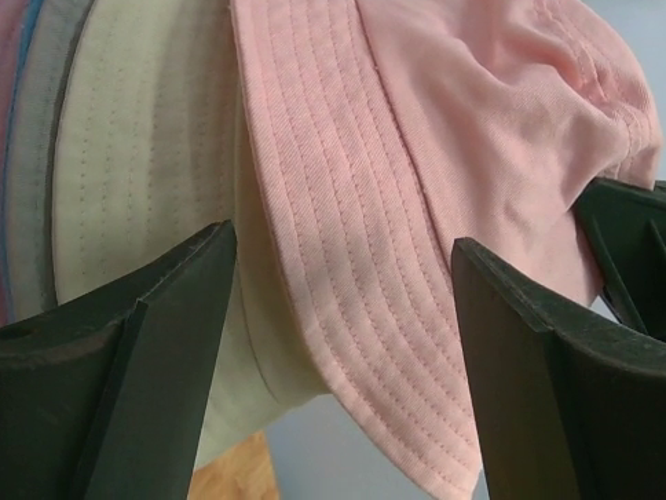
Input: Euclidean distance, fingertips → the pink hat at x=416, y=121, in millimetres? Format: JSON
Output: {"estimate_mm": 53}
